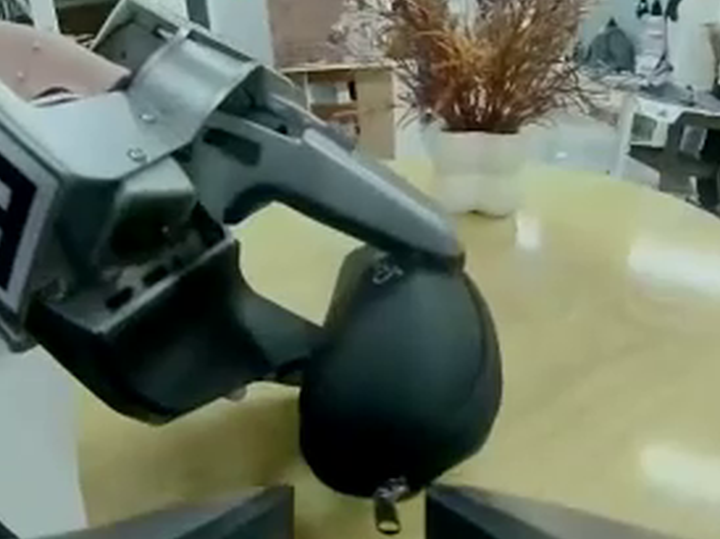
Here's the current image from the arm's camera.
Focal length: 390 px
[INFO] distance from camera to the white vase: 0.341m
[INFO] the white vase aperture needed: 0.077m
